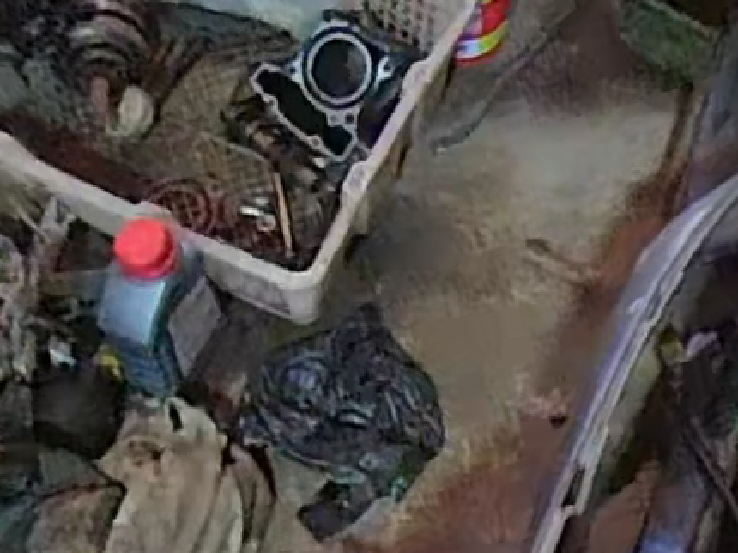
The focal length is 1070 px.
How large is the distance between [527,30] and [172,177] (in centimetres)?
42.2

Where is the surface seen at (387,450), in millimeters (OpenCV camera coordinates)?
(17, 160, 977)

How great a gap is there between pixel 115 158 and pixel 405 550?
0.522m

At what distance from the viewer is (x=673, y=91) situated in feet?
3.683

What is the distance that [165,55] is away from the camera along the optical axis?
1164 millimetres

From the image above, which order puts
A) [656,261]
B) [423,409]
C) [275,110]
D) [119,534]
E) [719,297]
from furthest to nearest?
[275,110]
[423,409]
[119,534]
[719,297]
[656,261]

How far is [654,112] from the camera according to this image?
1.129 meters

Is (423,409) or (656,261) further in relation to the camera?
(423,409)

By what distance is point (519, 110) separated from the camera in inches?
45.75

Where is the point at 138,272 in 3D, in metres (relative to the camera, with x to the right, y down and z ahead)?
(-0.184, -0.003, 0.854)

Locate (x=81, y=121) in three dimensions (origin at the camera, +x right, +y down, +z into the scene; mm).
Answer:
(-308, -166, 1146)

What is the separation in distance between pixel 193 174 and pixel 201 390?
0.847 ft

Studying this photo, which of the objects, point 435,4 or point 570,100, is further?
point 570,100

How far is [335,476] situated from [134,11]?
0.556 m

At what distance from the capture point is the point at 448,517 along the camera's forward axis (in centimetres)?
96.0

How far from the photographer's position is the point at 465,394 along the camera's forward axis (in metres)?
1.010

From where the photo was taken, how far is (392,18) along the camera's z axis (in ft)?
3.577

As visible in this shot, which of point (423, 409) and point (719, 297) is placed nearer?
point (719, 297)

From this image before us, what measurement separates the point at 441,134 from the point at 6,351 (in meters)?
0.497

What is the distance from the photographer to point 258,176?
1.104 meters

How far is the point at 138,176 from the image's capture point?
115.4cm

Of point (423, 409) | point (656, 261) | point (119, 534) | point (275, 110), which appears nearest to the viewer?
point (656, 261)

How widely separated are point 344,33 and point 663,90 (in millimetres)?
349
